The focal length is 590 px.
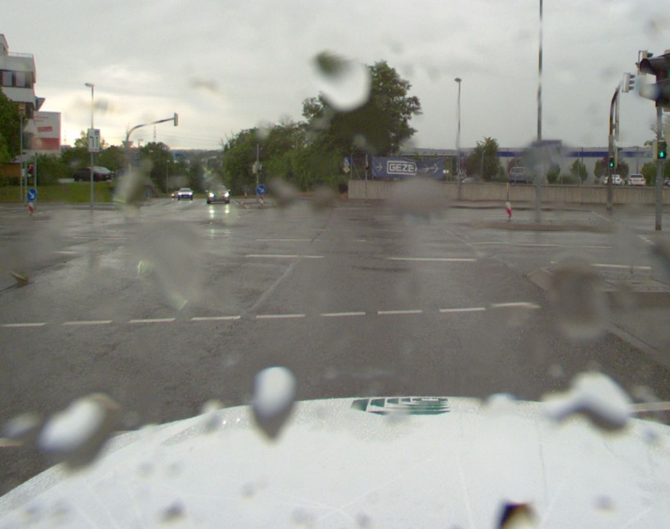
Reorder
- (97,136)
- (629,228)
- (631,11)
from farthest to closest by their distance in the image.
1. (97,136)
2. (629,228)
3. (631,11)

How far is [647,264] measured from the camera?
10.2 metres

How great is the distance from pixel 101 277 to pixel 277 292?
3.46 meters

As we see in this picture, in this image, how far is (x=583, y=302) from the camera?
7031 millimetres

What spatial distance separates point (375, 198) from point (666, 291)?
37.9 m

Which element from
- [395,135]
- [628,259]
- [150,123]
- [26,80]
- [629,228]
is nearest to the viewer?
[628,259]

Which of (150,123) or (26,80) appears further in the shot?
(26,80)

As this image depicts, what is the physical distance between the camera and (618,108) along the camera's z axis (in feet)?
93.4

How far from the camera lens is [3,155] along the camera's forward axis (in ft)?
179

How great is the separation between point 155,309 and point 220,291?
1234 mm

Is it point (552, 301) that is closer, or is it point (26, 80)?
point (552, 301)

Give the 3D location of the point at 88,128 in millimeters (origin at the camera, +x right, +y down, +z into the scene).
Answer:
(-15655, -8754, 38998)

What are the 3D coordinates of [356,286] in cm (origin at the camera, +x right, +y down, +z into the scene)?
(34, 28, 854)

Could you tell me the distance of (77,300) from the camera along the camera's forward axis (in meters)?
8.43

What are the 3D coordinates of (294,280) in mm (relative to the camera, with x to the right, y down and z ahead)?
(-572, 210, 9279)

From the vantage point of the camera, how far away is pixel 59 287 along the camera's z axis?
9.70 meters

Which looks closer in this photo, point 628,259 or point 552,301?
point 552,301

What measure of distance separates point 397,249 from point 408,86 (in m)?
39.2

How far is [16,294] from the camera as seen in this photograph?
9.29 metres

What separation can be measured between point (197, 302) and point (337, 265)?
3.25 m

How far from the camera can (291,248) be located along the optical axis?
538 inches

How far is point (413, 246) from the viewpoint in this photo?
44.2 ft

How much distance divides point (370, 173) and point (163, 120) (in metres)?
16.3
